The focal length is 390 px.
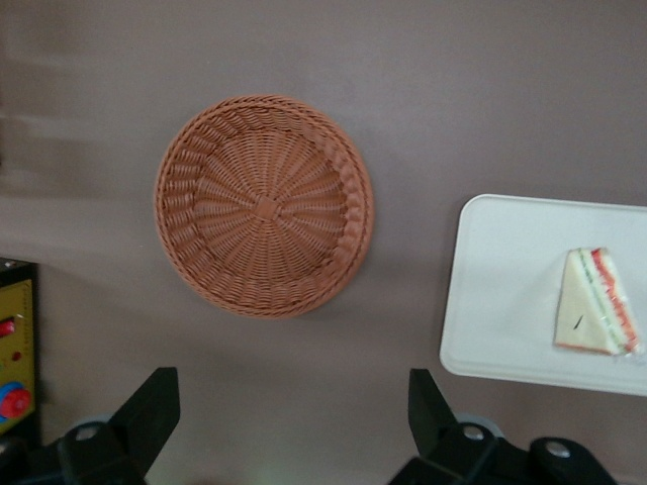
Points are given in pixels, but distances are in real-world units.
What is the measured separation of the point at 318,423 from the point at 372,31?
0.581 metres

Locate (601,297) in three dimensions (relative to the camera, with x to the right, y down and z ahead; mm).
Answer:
(377, 68, 535)

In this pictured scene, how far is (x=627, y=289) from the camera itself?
543 mm

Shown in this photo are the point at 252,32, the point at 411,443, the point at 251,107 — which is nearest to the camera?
the point at 251,107

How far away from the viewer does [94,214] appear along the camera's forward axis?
1.953ft

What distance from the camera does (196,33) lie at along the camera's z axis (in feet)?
1.747

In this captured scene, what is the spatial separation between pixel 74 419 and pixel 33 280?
25.0 cm

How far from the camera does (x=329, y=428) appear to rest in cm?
62.4

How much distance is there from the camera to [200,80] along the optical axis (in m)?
0.543

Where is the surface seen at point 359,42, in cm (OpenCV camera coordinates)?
(4.4, -27.1, 51.5)

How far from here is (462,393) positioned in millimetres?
593

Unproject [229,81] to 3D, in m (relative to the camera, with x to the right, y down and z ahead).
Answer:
(-0.133, -0.230, 0.540)

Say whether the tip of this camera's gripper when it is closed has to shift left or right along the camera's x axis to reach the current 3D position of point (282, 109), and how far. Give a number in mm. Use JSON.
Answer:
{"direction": "left", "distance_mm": 42}

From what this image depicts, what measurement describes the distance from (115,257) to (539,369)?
2.170 feet

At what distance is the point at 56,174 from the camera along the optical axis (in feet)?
1.933

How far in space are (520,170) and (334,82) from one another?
0.278 meters

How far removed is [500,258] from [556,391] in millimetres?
224

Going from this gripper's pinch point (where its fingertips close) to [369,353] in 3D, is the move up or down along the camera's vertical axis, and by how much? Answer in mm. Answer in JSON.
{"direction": "down", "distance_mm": 107}

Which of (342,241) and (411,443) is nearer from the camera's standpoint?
(342,241)

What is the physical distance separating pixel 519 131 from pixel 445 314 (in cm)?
27.1

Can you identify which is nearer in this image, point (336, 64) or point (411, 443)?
point (336, 64)

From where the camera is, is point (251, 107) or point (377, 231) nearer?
point (251, 107)

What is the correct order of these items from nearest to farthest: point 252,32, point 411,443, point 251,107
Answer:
1. point 251,107
2. point 252,32
3. point 411,443

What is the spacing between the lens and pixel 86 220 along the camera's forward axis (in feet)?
1.963

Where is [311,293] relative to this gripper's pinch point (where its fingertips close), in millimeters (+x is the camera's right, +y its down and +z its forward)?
(-8, 10, 375)

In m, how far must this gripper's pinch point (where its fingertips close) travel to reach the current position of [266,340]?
0.459

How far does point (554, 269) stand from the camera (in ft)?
1.789
